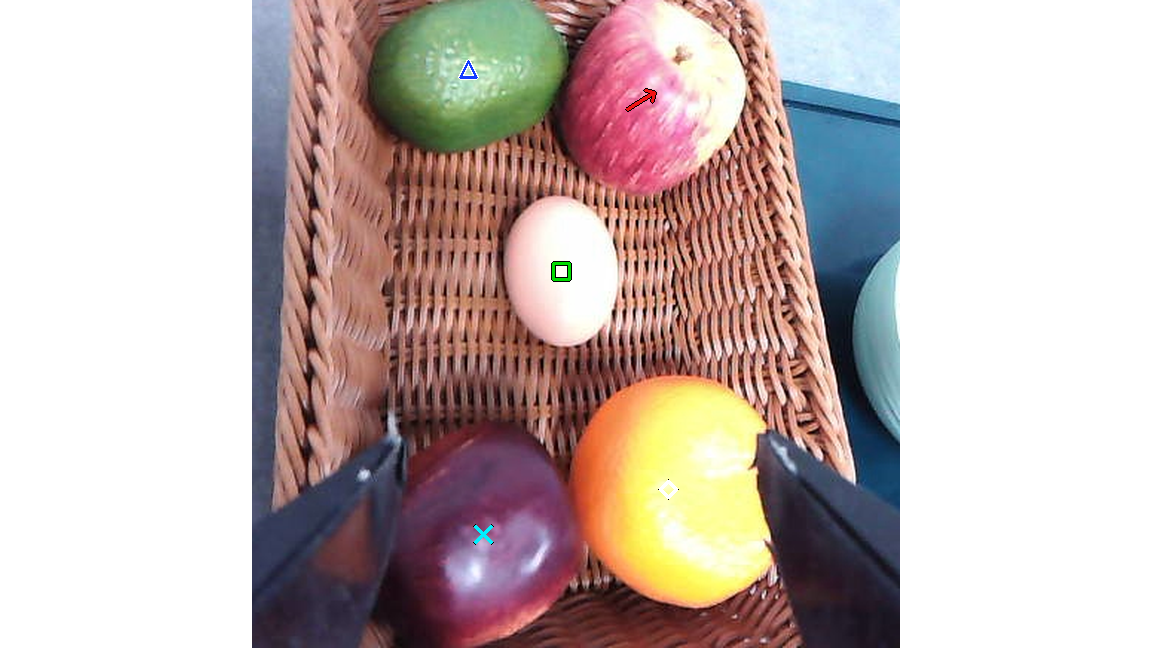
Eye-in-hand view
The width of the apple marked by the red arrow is 6.9 centimetres.
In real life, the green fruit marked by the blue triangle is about 7.9 centimetres long.
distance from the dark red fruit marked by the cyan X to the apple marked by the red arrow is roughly 16.5 centimetres
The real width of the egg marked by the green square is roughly 4.4 centimetres.
